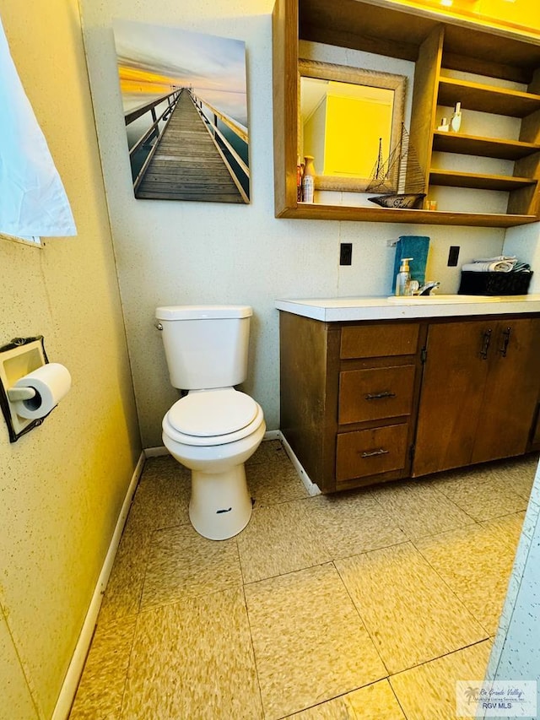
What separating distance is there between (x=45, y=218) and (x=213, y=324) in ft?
2.71

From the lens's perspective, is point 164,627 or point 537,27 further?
point 537,27

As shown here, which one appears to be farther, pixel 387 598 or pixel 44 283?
pixel 387 598

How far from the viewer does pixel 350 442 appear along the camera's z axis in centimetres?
119

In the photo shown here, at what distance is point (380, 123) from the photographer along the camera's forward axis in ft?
4.76

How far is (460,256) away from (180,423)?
6.08 ft

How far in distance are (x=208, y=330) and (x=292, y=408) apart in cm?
59

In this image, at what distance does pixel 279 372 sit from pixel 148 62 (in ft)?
5.01

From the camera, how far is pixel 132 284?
55.9 inches

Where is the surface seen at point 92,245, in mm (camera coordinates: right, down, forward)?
(-682, -441, 1104)

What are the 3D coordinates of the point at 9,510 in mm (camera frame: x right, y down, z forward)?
(-494, 285, 546)

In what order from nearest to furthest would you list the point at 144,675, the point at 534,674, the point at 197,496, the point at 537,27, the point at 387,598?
the point at 534,674 < the point at 144,675 < the point at 387,598 < the point at 197,496 < the point at 537,27

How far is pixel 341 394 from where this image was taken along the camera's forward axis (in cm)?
112

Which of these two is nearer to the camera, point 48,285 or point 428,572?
point 48,285

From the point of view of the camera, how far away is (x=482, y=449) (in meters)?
1.39

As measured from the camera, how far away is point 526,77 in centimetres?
154

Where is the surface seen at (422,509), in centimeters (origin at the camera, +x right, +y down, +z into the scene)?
(67, 66, 126)

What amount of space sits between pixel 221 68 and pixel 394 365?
1.50 meters

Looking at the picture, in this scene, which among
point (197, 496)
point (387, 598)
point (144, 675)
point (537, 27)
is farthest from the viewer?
point (537, 27)

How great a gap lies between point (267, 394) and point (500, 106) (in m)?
2.00

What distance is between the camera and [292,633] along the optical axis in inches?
32.6

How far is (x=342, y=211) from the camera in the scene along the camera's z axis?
133cm

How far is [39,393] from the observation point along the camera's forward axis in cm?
59
